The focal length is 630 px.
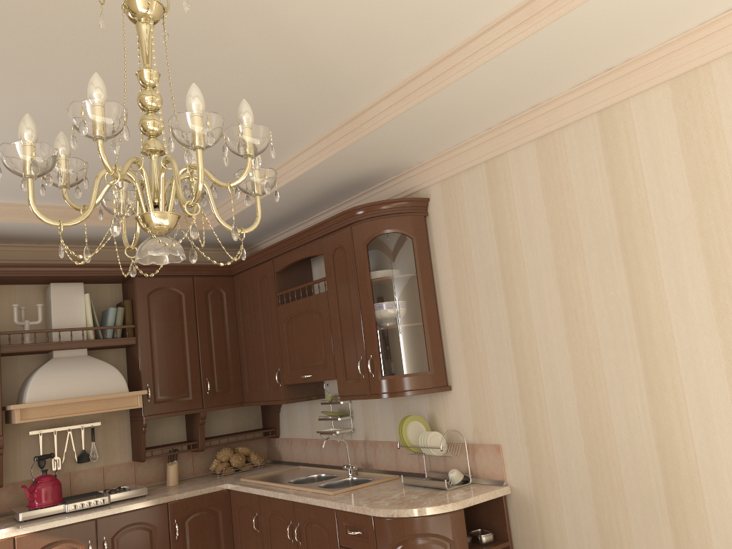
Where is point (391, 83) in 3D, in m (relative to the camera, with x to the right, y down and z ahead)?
(0.11, -0.79, 2.63)

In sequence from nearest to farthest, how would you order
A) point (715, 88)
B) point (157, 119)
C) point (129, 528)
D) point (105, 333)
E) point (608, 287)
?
1. point (157, 119)
2. point (715, 88)
3. point (608, 287)
4. point (129, 528)
5. point (105, 333)

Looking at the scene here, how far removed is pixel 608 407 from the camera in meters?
2.56

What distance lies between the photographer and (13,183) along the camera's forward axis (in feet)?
10.7

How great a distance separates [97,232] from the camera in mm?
4032

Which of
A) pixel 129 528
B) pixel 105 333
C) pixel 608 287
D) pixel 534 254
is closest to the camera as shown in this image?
pixel 608 287

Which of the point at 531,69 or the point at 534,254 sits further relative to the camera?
the point at 534,254

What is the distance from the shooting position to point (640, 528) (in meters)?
2.46

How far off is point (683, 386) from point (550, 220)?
0.87 metres

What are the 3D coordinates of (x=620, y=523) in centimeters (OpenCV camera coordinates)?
(101, 99, 252)

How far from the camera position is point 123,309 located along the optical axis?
4.21m

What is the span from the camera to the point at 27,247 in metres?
4.13

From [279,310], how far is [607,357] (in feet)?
7.13

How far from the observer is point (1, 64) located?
2.14 metres

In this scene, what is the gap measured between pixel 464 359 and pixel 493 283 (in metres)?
0.44

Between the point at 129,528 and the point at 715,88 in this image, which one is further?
the point at 129,528

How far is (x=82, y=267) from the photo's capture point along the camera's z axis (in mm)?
4018

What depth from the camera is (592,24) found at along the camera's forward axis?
84.1 inches

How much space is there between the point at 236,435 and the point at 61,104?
9.02 feet

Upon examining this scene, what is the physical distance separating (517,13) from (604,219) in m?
0.90

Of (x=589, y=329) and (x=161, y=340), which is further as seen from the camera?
(x=161, y=340)

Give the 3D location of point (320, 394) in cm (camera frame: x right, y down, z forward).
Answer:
(-30, 79, 421)

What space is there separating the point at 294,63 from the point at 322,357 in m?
1.84
